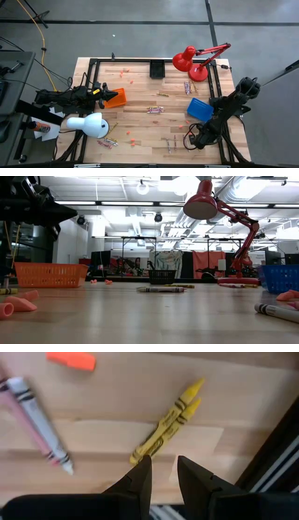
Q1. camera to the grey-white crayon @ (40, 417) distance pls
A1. about 108 millimeters

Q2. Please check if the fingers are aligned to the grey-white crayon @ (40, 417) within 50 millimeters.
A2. no

